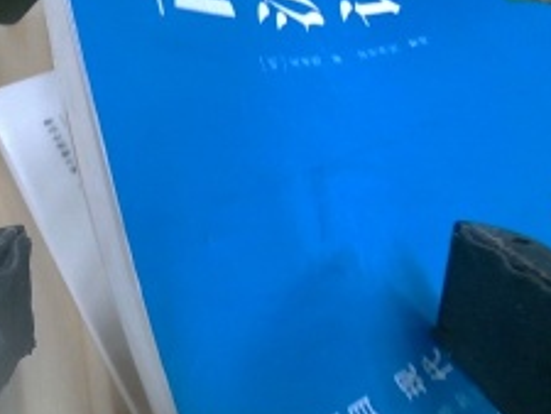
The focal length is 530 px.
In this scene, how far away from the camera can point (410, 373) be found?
97 millimetres

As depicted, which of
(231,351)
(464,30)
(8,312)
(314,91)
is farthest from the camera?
(464,30)

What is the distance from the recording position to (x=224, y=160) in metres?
0.112

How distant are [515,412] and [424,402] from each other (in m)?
0.019

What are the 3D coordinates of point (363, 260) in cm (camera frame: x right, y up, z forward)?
(1.8, -1.1, 11.6)

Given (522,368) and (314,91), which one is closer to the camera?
(522,368)

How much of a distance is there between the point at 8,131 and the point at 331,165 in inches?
3.52

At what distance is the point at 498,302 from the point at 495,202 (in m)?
0.041

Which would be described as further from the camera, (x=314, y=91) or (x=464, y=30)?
(x=464, y=30)

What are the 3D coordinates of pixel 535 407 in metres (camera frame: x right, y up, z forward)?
(0.035, -0.028, 0.079)

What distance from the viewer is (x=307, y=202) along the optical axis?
11.7 centimetres

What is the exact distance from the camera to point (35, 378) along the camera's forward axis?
12.2cm

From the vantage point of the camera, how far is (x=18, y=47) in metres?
0.187

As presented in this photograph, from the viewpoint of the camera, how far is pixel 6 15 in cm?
10.6

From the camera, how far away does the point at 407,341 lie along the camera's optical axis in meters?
0.097

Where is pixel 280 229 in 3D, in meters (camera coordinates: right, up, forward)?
(0.001, -0.005, 0.111)

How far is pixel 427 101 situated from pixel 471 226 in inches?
2.41

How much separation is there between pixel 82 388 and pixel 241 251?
56 mm

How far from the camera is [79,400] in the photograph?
0.121 m

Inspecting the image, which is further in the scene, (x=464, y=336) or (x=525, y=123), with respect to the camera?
(x=525, y=123)

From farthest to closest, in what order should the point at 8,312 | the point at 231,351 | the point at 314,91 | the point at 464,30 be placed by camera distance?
the point at 464,30 > the point at 314,91 > the point at 231,351 > the point at 8,312

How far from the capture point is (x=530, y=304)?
0.079 m

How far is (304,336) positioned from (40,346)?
0.070m
